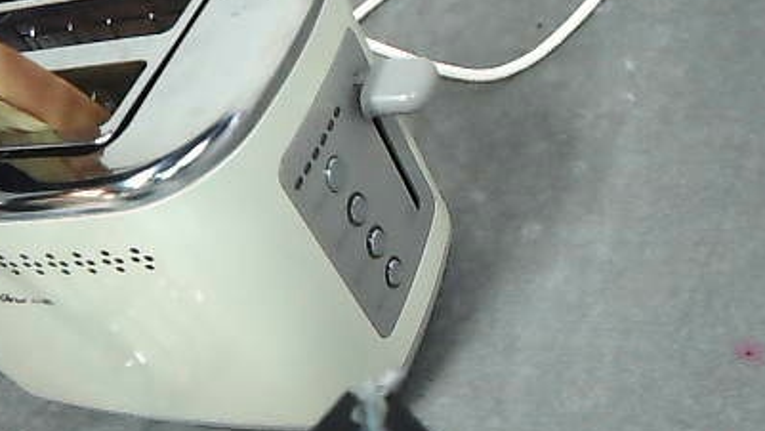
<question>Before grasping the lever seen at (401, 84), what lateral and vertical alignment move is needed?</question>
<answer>right by 0.008m, then up by 0.008m</answer>
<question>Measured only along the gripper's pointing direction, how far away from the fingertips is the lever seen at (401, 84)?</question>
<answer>0.219m</answer>
